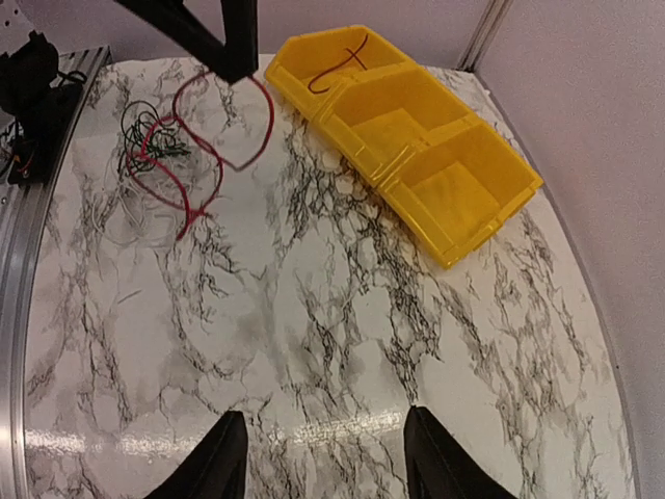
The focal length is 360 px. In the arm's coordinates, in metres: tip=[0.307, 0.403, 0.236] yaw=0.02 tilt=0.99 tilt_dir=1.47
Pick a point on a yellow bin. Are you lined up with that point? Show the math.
Yellow bin: pixel (442, 186)
Going straight down, the gripper lands at: (280, 432)
Gap right in the picture ≈ 0.196 m
Gap up in the picture ≈ 0.290 m
Picture right, in the arm's axes = (cos(yaw), sin(yaw)) = (cos(0.02), sin(0.02)) = (1.000, 0.020)
Picture up, in the arm's axes = (-sin(yaw), cos(yaw)) = (-0.020, 1.000)
Move = gap right * picture right + gap up * picture up = 0.196 * (1.000, 0.020) + 0.290 * (-0.020, 1.000) = (0.190, 0.294) m
Target = tip + move = (0.307, 0.403) + (0.190, 0.294) = (0.497, 0.697) m
Length of the move = sqrt(0.190^2 + 0.294^2) = 0.350 m
Lined up (within 0.02 m)? 0.350 >= 0.02, so no
